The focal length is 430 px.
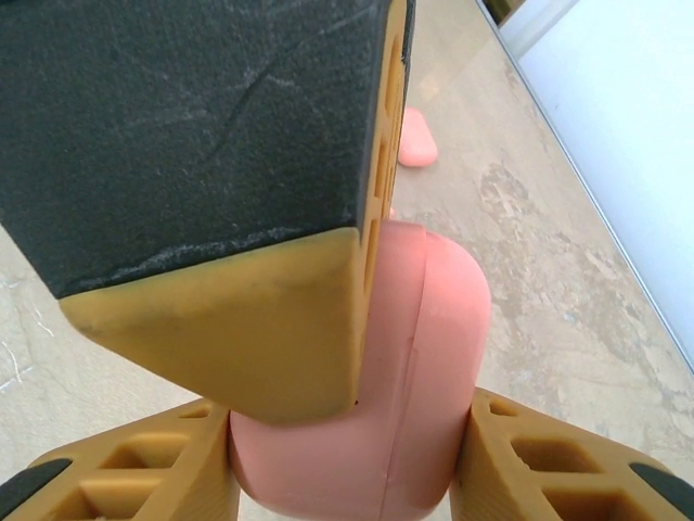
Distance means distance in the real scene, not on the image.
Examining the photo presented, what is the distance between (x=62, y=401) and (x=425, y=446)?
21.1cm

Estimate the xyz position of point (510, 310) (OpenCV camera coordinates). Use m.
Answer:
(0.150, 0.048, 0.385)

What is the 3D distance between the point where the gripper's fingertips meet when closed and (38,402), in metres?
0.192

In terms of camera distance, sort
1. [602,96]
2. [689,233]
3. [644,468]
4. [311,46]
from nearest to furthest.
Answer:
[311,46] < [644,468] < [689,233] < [602,96]

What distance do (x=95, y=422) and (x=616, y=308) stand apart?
0.492 metres

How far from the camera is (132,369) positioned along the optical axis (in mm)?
231

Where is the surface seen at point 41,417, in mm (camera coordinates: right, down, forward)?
(-147, 78, 206)

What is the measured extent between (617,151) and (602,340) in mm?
304

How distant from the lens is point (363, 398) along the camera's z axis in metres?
0.072

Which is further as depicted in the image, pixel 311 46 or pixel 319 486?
pixel 319 486

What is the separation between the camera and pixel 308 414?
0.070 metres

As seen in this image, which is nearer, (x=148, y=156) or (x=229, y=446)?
(x=148, y=156)

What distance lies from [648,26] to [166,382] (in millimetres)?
671

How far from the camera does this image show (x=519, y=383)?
0.356m

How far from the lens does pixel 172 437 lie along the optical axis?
0.072 metres

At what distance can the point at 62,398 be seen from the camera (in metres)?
0.212

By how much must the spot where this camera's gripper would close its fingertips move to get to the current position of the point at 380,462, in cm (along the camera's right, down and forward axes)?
(0.6, 0.2, -1.9)

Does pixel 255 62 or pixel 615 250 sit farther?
pixel 615 250

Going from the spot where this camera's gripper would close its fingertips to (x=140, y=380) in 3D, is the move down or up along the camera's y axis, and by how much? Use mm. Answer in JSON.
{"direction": "down", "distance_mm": 33}

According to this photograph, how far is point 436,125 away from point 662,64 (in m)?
0.328

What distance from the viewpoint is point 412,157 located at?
38.4 centimetres

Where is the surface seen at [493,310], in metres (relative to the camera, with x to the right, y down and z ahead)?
(0.132, 0.047, 0.376)

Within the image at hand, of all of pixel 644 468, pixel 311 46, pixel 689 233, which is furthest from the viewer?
pixel 689 233

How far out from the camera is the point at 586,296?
446 mm

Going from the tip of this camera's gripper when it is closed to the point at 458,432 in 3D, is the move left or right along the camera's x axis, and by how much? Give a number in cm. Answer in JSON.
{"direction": "right", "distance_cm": 2.0}

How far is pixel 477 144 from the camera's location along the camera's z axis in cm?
46.6
